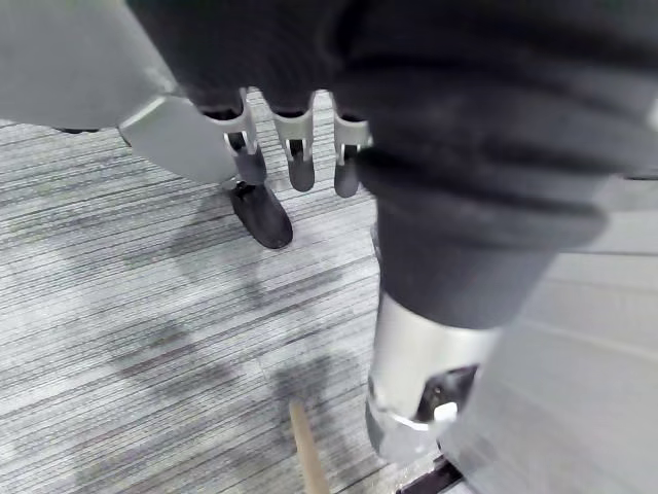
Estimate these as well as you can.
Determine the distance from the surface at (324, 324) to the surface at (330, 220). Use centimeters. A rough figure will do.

Somewhere around 19cm.

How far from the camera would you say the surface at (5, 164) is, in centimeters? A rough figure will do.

It's about 43cm away.

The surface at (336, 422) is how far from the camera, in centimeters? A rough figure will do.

Roughly 58cm.

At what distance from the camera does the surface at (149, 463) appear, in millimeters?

About 492mm from the camera.

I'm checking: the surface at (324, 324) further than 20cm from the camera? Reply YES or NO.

YES.

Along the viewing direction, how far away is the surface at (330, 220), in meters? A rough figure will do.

Somewhere near 0.57m.

